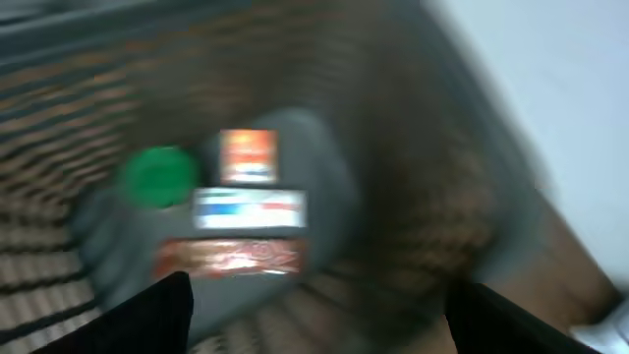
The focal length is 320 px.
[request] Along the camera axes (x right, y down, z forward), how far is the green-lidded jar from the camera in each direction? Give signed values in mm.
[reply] -195, 6, 393
